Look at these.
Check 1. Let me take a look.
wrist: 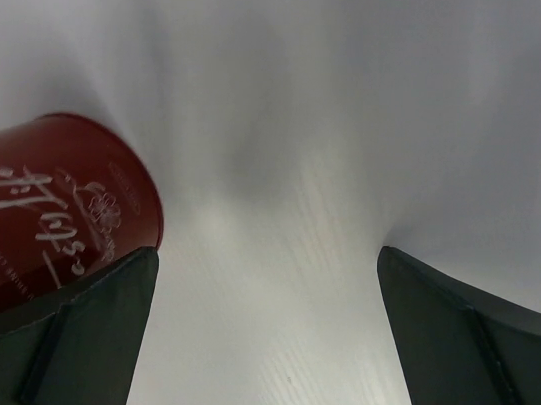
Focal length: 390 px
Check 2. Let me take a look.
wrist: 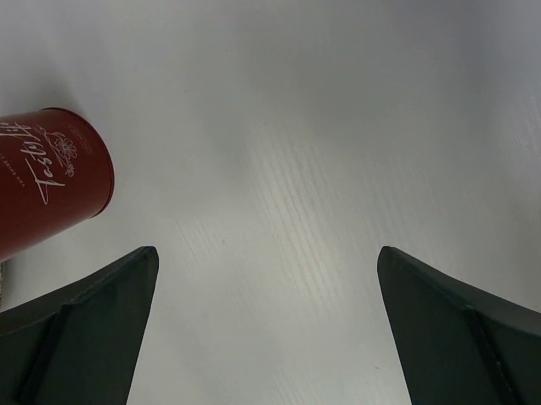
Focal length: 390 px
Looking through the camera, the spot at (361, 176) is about 221 mm away.
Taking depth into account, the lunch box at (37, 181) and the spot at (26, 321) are 173 mm apart.
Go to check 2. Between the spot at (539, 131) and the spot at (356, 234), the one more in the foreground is the spot at (539, 131).
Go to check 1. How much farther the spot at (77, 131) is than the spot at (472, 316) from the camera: 75 mm.
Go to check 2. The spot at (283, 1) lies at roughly 204 mm from the camera.
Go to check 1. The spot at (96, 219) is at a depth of 140 mm.
